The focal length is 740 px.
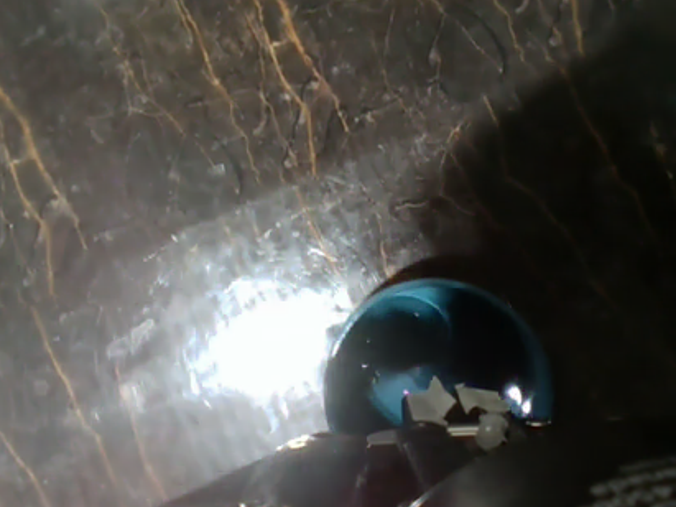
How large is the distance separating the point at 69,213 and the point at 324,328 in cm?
14.4

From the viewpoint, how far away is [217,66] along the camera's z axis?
0.383 meters

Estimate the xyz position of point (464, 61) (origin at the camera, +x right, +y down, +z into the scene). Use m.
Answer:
(0.064, -0.097, 0.379)

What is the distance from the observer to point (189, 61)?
38.3 centimetres

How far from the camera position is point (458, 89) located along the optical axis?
0.379 metres

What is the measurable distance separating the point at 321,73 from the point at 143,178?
10.6cm

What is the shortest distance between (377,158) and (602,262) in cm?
12.3

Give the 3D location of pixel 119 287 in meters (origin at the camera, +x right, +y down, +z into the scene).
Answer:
(-0.112, 0.017, 0.378)

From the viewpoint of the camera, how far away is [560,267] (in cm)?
37.2

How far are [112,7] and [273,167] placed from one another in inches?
4.69

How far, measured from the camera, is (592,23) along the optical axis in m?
0.379

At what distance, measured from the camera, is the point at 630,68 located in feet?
1.237

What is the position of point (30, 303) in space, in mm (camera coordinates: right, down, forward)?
(-157, 26, 379)

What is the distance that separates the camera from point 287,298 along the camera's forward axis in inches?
14.78

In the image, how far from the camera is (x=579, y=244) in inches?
14.68

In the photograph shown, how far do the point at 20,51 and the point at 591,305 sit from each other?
31.9cm

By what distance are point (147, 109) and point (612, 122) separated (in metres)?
0.236

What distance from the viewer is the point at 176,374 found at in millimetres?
375
